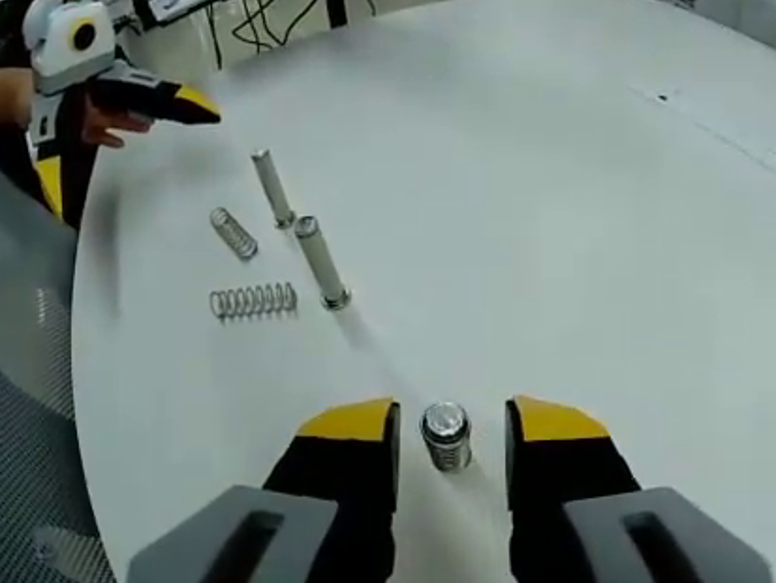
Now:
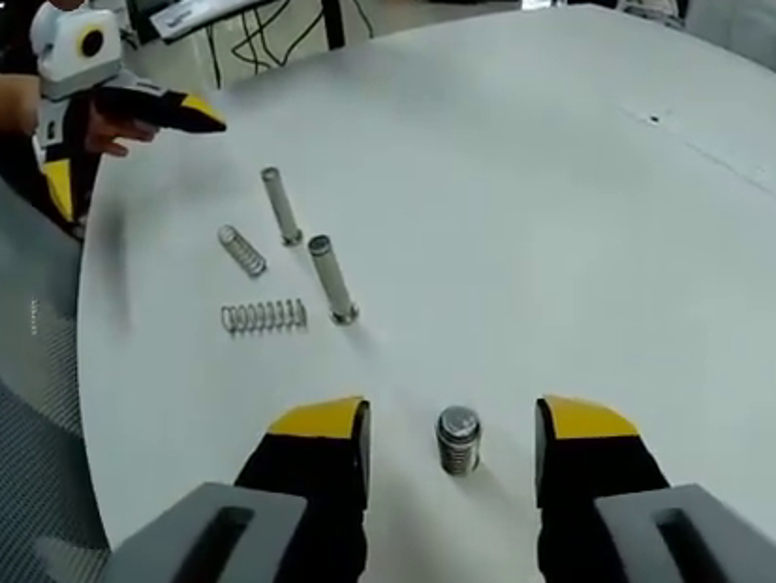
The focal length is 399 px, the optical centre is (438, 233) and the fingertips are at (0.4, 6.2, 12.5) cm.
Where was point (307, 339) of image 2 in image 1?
[296, 324]
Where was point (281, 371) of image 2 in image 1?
[271, 357]
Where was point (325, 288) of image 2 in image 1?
[315, 272]
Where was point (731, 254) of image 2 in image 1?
[741, 241]
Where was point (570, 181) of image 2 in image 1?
[575, 161]
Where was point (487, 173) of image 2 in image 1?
[489, 153]
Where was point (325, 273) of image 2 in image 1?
[314, 256]
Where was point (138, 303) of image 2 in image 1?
[129, 288]
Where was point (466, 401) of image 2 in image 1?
[454, 397]
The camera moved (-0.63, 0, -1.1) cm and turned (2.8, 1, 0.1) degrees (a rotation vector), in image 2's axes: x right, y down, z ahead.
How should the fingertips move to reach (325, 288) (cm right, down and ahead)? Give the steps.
Same point in image 1: (315, 272)
Lens distortion: too large to triangulate
Depth by eye ≈ 20.0 cm
Right of the camera ≈ -5.8 cm
Down from the camera ≈ 2.9 cm
From the fingertips = (right, down, depth) − fingertips = (-5.8, 2.9, 20.0) − (0.4, 6.2, 12.5) = (-6.2, -3.3, 7.5) cm
If I closed now, would that point be between the fingertips? no
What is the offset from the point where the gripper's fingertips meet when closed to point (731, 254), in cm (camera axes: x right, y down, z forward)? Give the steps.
Same point in image 1: (741, 241)
Lens distortion: too large to triangulate
Depth by eye ≈ 23.9 cm
Right of the camera ≈ 21.9 cm
Down from the camera ≈ 1.6 cm
From the fingertips = (right, down, depth) − fingertips = (21.9, 1.6, 23.9) − (0.4, 6.2, 12.5) = (21.5, -4.6, 11.4) cm
If I closed now, would that point be between the fingertips? no
